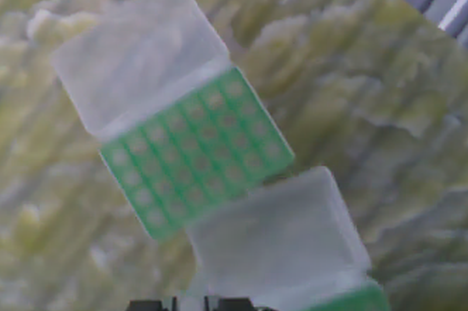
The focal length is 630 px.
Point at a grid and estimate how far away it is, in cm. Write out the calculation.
Pixel: (207, 147)
Opposite edges: (127, 197), (266, 113)
Apparent span = √((266 − 127)² + (197 − 113)²) = 162 px
Real span ≈ 12.2 cm
Depth = focal length × real span / apparent span = 630 × 12.2 / 162 = 47.4 cm
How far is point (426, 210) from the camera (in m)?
0.62
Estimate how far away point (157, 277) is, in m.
0.62
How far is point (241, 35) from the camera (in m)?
0.61
